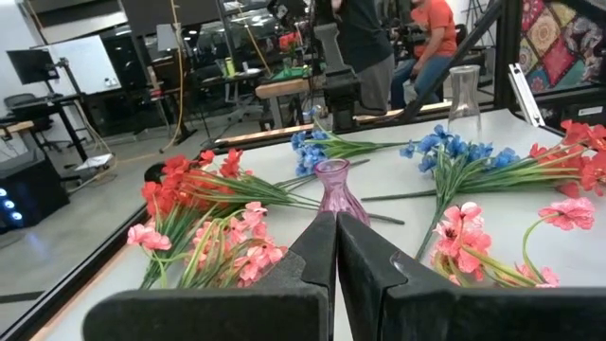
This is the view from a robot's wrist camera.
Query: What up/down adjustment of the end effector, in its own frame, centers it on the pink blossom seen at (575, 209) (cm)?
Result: down: 6.2
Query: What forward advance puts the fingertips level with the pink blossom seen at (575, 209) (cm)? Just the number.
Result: 13.7
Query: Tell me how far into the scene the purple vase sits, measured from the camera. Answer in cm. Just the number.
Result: 32.1
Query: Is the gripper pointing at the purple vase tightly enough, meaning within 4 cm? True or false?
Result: false
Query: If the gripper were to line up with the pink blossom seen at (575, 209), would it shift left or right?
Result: right
